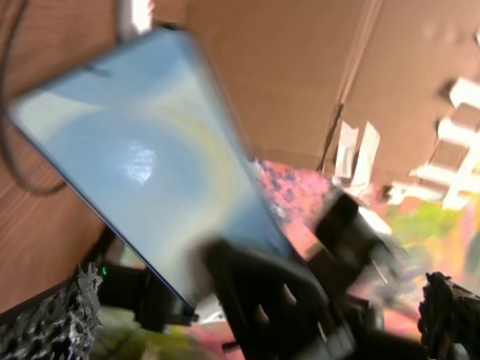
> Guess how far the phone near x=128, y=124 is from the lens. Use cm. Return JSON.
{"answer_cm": 15.4}
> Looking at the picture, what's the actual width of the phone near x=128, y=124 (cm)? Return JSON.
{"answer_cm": 7.7}
